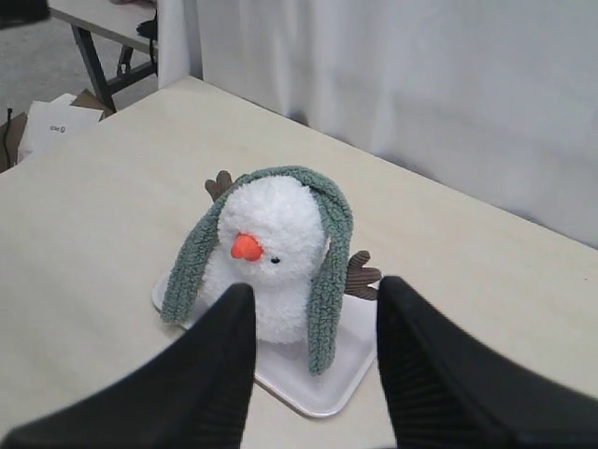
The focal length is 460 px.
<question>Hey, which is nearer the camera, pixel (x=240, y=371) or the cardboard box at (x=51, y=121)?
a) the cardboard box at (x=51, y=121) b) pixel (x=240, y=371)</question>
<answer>b</answer>
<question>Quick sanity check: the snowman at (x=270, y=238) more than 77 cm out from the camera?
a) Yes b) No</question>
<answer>b</answer>
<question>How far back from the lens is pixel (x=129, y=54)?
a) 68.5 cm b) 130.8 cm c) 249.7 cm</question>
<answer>b</answer>
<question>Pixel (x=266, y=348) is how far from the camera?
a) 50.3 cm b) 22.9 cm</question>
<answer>a</answer>
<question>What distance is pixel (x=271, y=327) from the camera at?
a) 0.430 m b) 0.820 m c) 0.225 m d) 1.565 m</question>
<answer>a</answer>
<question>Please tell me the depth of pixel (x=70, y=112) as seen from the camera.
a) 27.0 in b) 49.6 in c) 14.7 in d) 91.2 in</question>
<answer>b</answer>
